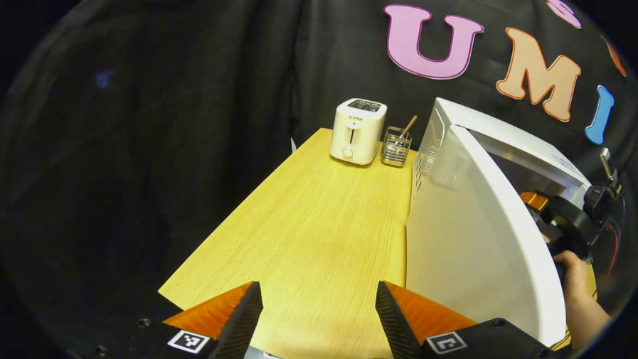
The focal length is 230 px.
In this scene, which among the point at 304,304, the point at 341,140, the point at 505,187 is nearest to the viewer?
the point at 505,187

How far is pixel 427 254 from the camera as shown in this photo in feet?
0.908

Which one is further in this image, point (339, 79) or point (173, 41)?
point (339, 79)

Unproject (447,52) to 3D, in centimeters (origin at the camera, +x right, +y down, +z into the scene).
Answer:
(40.8, -46.9, 53.5)

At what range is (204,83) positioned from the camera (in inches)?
17.25

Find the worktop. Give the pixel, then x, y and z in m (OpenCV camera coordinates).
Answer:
(321,228), at (0.005, 0.103, 0.411)

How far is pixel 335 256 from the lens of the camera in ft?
1.172

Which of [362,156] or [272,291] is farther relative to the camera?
[362,156]

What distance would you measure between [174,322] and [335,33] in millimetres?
882

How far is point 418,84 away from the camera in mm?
653

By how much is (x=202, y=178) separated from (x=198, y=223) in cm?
15.0

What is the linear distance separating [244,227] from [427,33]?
32.09 inches

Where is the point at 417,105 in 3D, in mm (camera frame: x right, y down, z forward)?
(338, -293, 695)

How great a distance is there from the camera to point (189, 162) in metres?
0.486

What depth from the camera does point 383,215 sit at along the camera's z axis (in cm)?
46.4

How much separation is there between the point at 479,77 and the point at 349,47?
45.1 cm

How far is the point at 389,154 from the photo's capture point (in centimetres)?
64.5

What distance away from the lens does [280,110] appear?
30.98 inches
